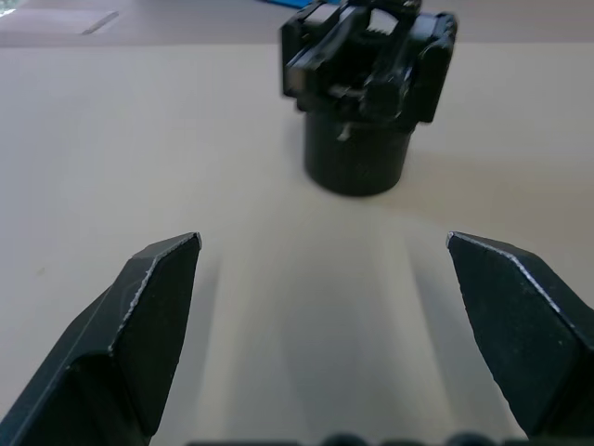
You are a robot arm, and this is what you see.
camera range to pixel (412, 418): 96 millimeters
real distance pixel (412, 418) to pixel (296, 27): 125 millimeters
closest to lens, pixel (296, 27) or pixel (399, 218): Pixel (296, 27)
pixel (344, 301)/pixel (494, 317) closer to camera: Pixel (494, 317)
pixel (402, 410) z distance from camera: 98 millimeters
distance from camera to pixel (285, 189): 165 millimeters
